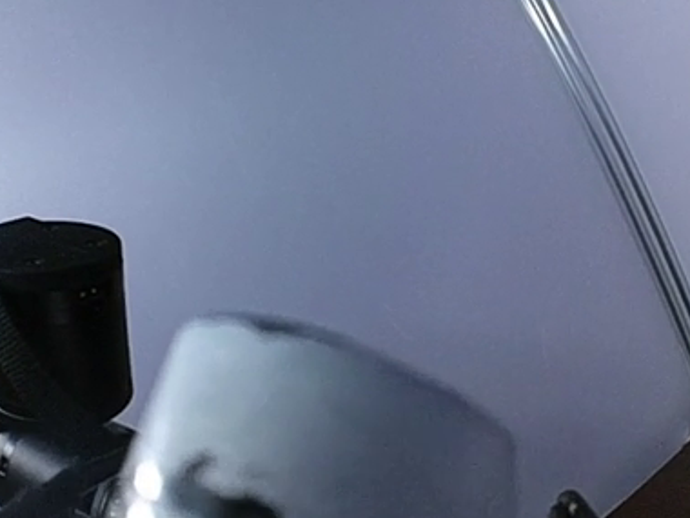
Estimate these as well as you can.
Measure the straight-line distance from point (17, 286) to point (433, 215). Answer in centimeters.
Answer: I get 53 cm.
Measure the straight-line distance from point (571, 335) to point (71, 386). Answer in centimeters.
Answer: I get 63 cm.
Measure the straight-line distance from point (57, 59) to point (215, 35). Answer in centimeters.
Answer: I get 17 cm.
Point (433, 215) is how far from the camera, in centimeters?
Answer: Maybe 67 cm.
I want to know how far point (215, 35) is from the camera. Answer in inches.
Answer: Around 25 in.
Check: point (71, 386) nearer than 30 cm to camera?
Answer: yep
